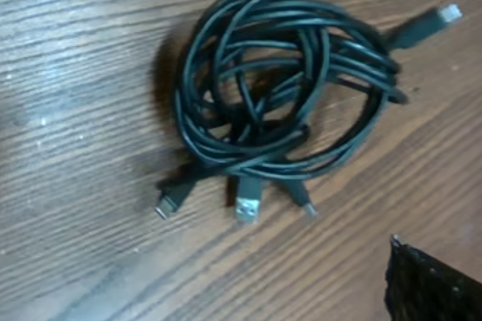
How far forward until the jaws are level with the connector near (421, 27)? -> About 157 millimetres.
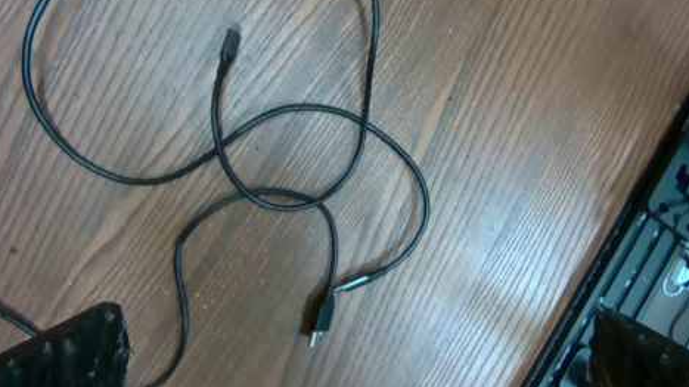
How far forward until the jaws are level with the connector near (323, 321)? -> About 208 millimetres.
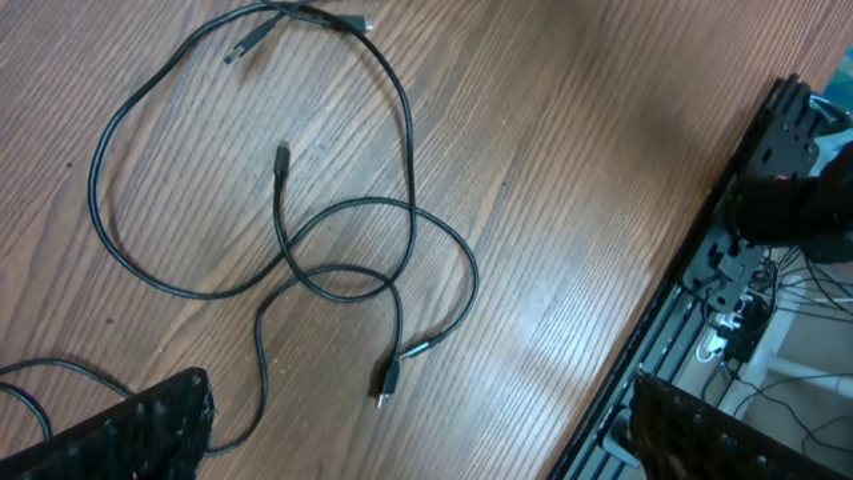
How far forward until the jaws are level with the connector near (392, 374)? -> About 214 millimetres.
